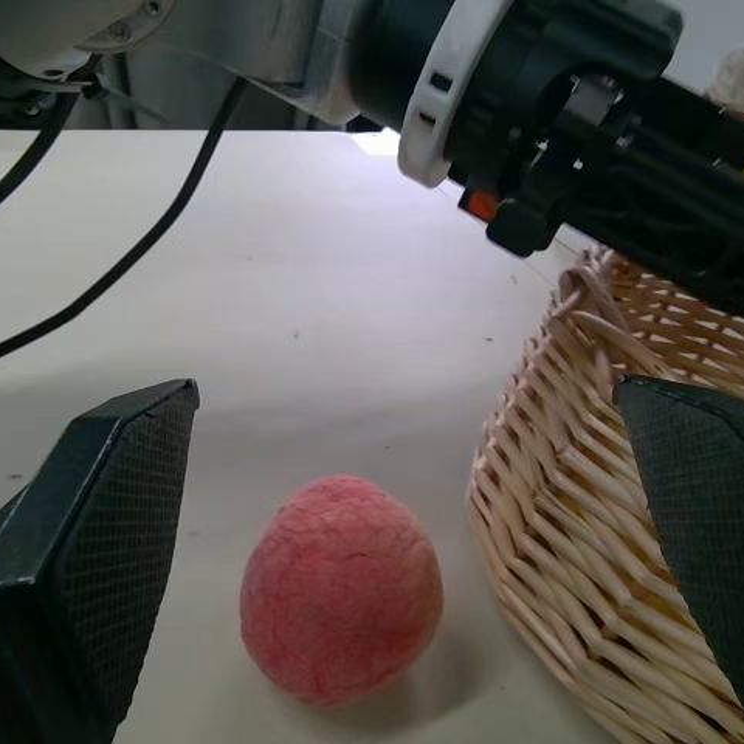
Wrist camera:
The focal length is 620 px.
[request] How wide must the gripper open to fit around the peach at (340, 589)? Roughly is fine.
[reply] 5 cm
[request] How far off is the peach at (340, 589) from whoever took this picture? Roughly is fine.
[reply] 16 cm
